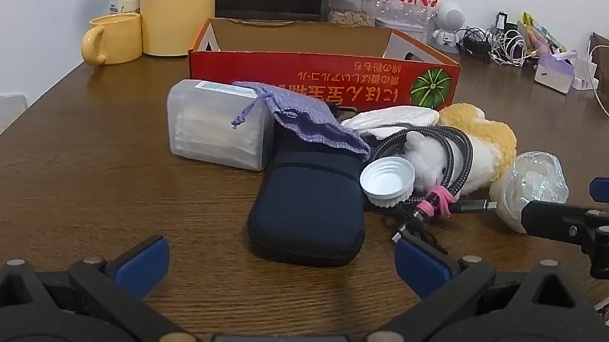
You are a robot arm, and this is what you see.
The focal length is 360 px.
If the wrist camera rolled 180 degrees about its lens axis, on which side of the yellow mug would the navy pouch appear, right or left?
Left
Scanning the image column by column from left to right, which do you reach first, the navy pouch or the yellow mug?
The yellow mug
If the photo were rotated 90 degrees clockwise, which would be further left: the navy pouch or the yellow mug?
The navy pouch
